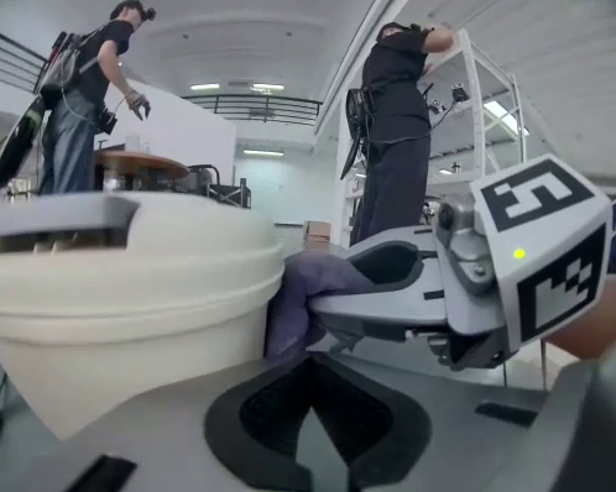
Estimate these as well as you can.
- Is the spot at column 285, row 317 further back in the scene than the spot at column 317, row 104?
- no
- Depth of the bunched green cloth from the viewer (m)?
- no bunched green cloth in this image
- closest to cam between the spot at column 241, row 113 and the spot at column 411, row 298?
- the spot at column 411, row 298
